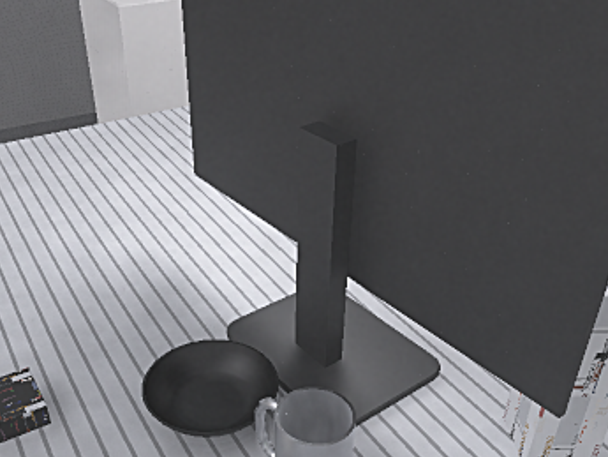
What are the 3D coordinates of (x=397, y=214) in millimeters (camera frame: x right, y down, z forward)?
(85, -12, 653)

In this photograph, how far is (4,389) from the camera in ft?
2.35

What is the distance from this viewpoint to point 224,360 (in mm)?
784

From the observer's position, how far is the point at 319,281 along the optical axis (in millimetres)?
739

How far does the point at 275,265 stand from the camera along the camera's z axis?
983 mm

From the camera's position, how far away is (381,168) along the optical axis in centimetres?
65.1

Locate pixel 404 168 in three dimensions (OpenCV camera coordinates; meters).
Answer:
(0.087, -0.052, 0.627)

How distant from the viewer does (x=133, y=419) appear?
2.366 ft

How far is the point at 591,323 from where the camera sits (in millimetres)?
526

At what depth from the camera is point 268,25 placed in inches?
28.27

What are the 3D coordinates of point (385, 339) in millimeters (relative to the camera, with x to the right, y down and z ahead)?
(96, 133, 832)

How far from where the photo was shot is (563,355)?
0.55 metres
